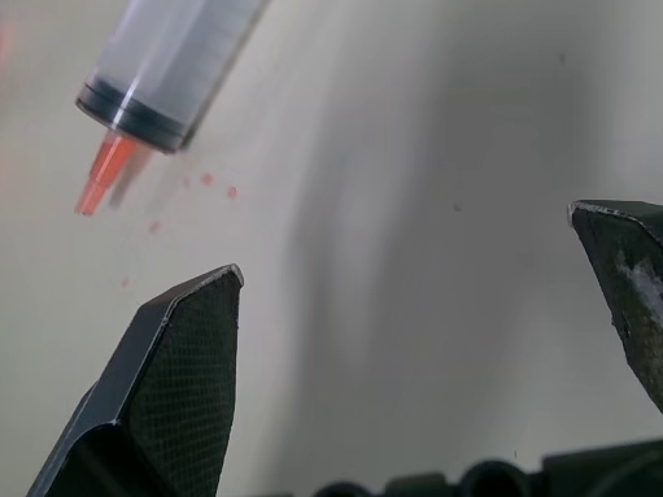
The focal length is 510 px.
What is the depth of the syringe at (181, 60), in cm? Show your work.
Actual size ≈ 4.3 cm
Edge pixels: (118, 26), (219, 80)
Apparent size = √((219 − 118)² + (80 − 26)²) = 115 px
Depth = focal length × actual size / apparent size = 510 × 4.3 / 115 = 19.1 cm
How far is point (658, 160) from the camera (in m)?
0.133
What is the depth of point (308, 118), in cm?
17.2
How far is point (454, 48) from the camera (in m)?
0.159
